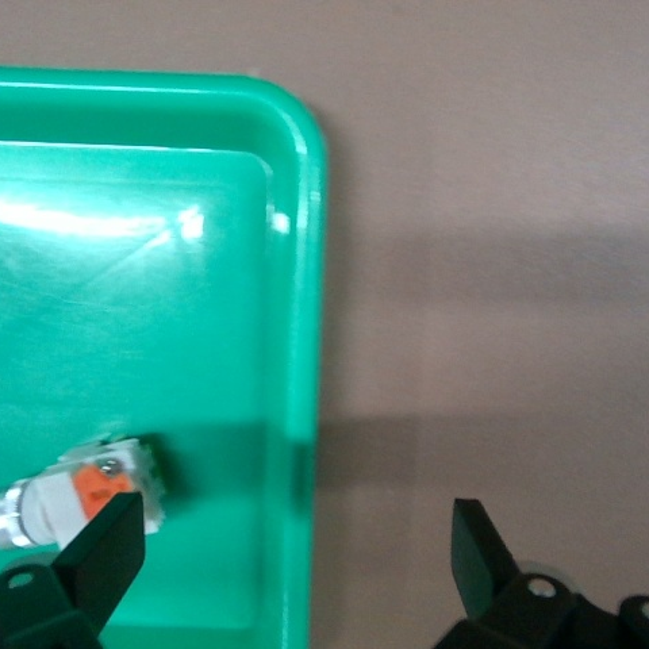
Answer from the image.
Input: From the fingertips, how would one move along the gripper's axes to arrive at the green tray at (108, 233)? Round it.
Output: That's 8 cm left, 10 cm up and 5 cm forward.
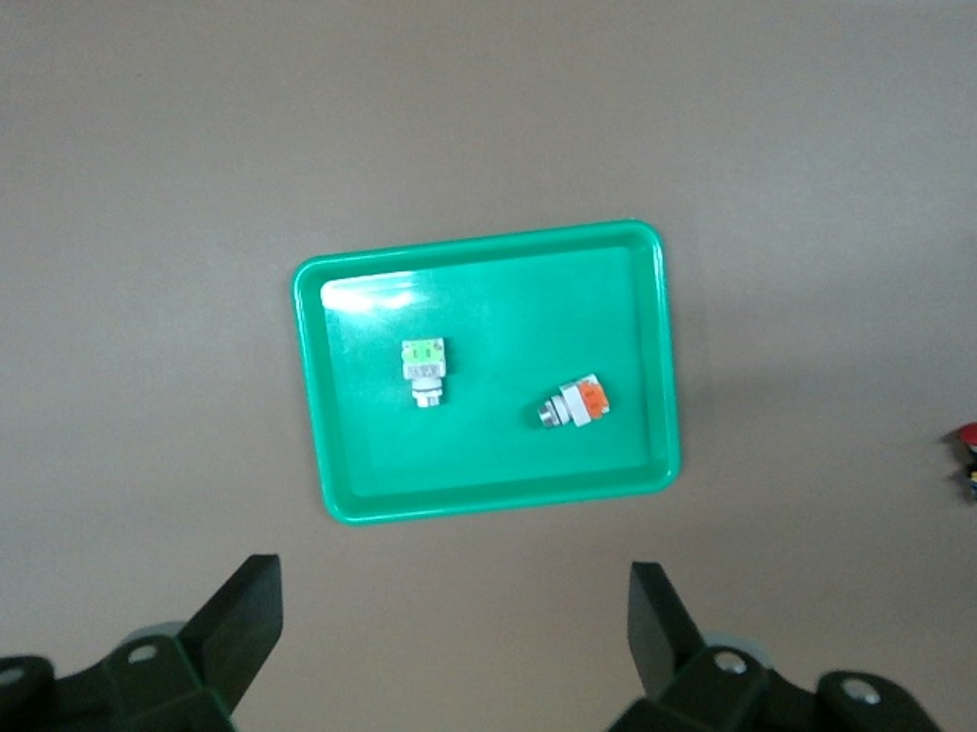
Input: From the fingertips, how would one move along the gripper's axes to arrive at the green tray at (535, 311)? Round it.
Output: That's 5 cm right, 8 cm up and 41 cm forward.
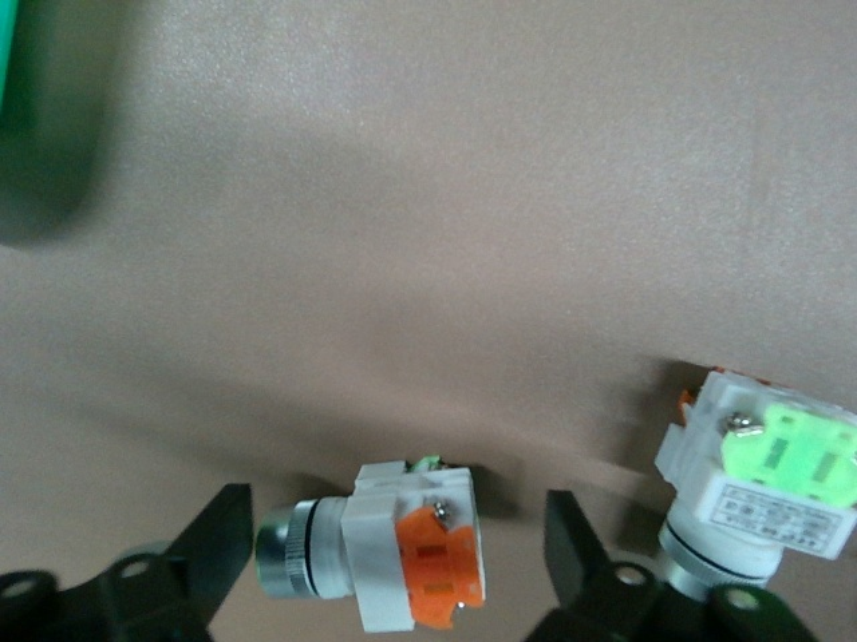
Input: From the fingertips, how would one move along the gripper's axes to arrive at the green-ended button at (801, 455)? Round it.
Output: That's 10 cm right, 4 cm up and 4 cm back.
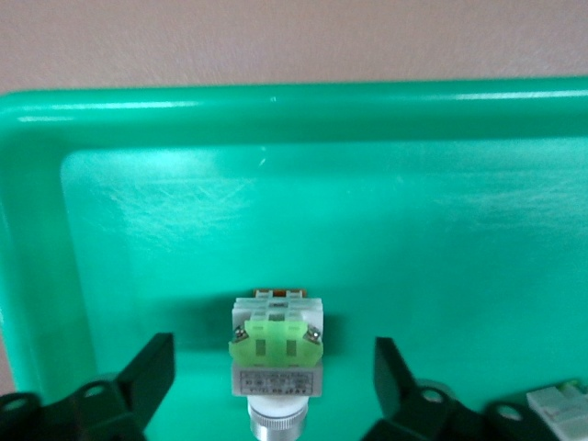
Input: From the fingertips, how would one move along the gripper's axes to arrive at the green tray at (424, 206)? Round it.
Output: That's 7 cm right, 7 cm up and 0 cm back.
